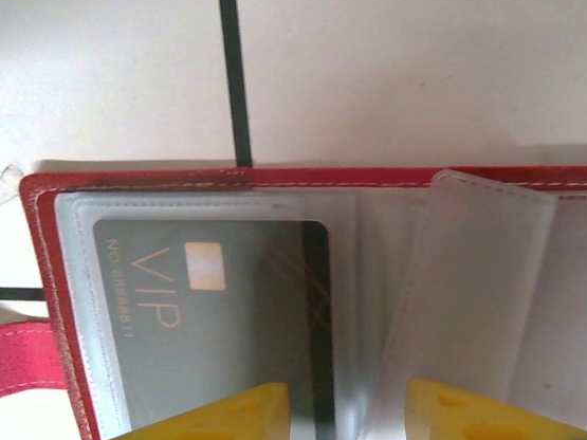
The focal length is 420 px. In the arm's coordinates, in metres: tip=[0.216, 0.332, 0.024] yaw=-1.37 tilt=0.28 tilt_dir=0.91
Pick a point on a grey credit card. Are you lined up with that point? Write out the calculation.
Grey credit card: at (219, 305)
Where the gripper would land: (351, 392)
Offset right in the picture: about -0.030 m
Offset up in the picture: about 0.021 m
Picture right, in the arm's axes = (cos(yaw), sin(yaw)) = (cos(-1.37), sin(-1.37)) = (0.199, -0.980)
Picture up, in the arm's axes = (-sin(yaw), cos(yaw)) = (0.980, 0.199)
Move = offset right * picture right + offset up * picture up = -0.030 * (0.199, -0.980) + 0.021 * (0.980, 0.199) = (0.015, 0.034) m
Target = tip + move = (0.216, 0.332) + (0.015, 0.034) = (0.231, 0.366) m
Distance to move = sqrt(0.015^2 + 0.034^2) = 0.037 m
Lined up (within 0.02 m)? 0.037 >= 0.02, so no
